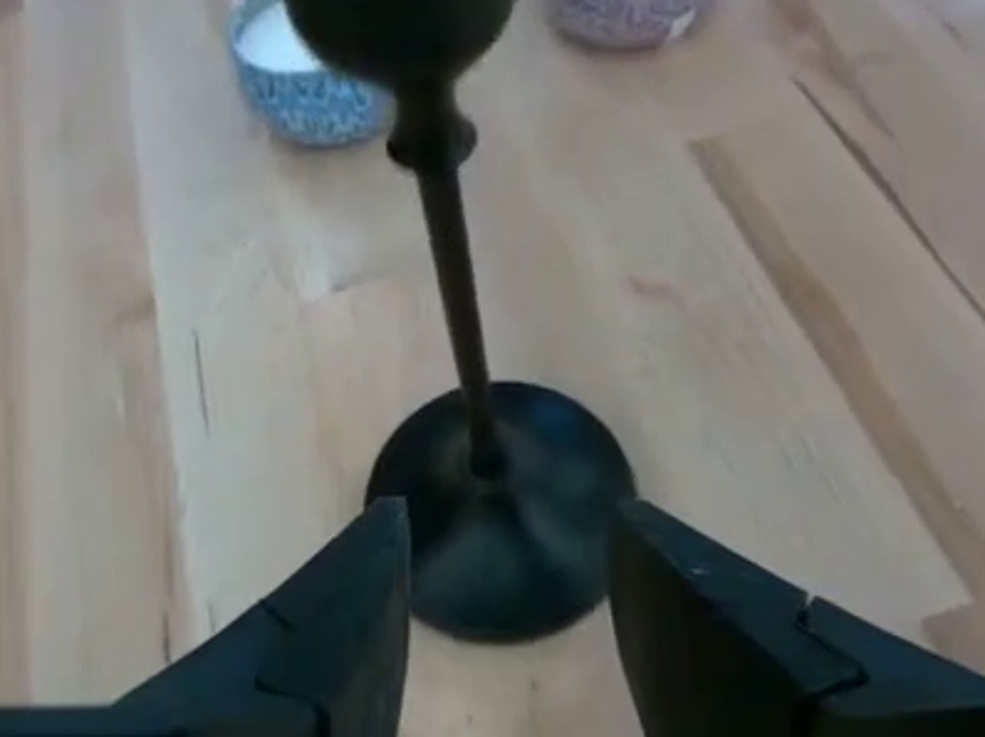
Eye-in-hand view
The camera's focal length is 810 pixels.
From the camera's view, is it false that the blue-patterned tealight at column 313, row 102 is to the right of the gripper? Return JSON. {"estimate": "yes"}
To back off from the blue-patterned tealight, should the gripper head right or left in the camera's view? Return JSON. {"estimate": "right"}
